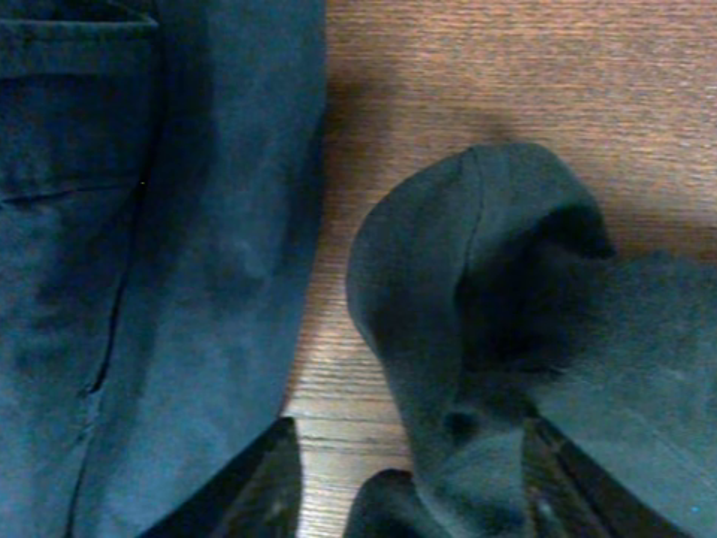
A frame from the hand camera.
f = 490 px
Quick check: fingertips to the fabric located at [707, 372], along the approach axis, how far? 44 millimetres
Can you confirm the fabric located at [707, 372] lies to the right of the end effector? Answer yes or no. Yes
